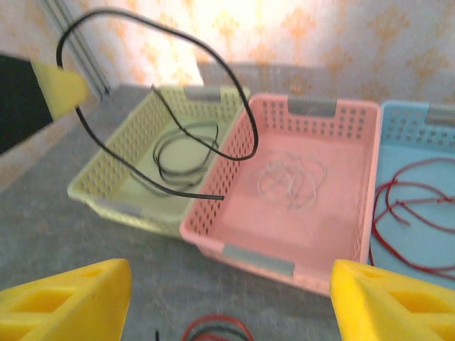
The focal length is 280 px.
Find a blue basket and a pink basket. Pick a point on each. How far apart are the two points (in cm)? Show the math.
Blue basket: at (417, 129), depth ≈ 43.3 cm
Pink basket: at (279, 241), depth ≈ 39.0 cm
Gap across the image ≈ 27.9 cm
Depth gap = 43.3 − 39.0 = 4.3 cm
Distance = √(gap across the image² + depth gap²) = √(27.9² + 4.3²) = 28.2 cm
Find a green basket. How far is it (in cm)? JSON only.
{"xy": [104, 185], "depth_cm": 47.8}
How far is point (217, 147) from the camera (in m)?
0.533
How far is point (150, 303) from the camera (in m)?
0.367
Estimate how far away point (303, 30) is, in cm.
49.0
